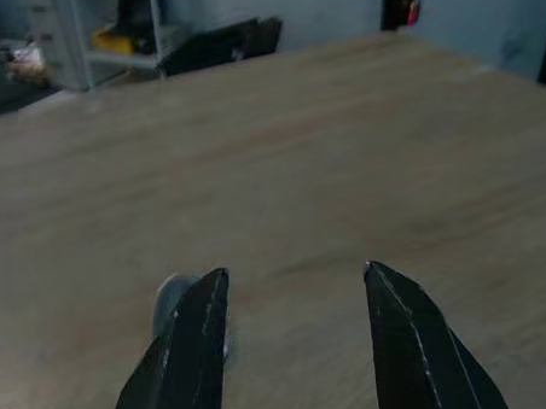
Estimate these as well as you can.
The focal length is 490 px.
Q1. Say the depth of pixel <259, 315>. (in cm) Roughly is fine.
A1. Approx. 28 cm.

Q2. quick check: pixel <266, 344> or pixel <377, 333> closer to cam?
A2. Pixel <377, 333>.

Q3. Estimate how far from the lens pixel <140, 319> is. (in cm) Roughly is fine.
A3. Approx. 28 cm.

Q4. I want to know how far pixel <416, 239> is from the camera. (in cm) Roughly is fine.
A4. Approx. 33 cm.

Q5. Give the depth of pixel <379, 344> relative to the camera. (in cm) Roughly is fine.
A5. Approx. 10 cm.

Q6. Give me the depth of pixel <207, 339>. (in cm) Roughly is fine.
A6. Approx. 8 cm.

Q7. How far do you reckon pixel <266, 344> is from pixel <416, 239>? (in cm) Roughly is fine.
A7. Approx. 13 cm.

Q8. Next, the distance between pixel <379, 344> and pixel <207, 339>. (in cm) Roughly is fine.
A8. Approx. 3 cm.

